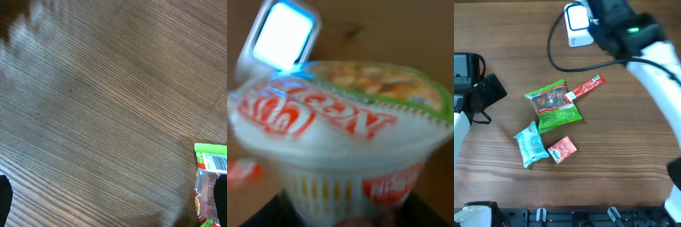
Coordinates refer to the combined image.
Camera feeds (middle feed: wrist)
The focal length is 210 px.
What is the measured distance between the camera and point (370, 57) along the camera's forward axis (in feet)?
1.53

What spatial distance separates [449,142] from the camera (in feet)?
1.90

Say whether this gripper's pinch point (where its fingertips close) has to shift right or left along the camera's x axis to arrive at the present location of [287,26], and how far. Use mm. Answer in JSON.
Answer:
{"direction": "left", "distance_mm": 85}

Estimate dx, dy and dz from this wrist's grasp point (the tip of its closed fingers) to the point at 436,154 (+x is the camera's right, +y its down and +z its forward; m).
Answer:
(0.260, 0.077, 0.453)

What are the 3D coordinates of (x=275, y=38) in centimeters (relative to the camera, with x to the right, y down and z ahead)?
(-9.8, -11.5, 31.4)

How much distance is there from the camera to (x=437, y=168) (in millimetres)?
541

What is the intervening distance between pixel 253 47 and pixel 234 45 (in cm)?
7.4

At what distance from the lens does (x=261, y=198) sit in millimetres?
337

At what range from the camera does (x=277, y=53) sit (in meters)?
0.32

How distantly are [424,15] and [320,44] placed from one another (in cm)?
20.9

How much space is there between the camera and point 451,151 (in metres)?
0.58

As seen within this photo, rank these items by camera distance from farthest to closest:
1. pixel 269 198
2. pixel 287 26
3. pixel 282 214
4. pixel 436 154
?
pixel 436 154 > pixel 269 198 > pixel 287 26 > pixel 282 214

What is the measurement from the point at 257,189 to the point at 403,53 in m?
0.37

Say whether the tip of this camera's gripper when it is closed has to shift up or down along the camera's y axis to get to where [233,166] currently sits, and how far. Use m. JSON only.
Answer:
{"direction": "down", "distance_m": 0.048}

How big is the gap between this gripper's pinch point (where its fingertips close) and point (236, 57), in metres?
0.34

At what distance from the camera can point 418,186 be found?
0.50 meters

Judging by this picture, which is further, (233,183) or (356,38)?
(356,38)

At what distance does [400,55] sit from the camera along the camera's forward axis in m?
0.42

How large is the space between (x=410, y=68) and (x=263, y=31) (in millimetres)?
297

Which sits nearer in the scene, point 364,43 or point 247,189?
point 247,189

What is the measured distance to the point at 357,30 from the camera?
417 millimetres

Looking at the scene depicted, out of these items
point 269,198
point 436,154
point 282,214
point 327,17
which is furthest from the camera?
point 436,154

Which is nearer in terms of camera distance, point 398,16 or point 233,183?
point 233,183

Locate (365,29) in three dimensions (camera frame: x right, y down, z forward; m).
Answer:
(0.050, -0.169, 0.407)

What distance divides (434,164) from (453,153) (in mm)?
90

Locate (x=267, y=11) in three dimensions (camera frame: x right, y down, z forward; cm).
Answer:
(-11.0, -15.5, 31.0)

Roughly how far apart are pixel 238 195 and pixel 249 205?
0.02 m
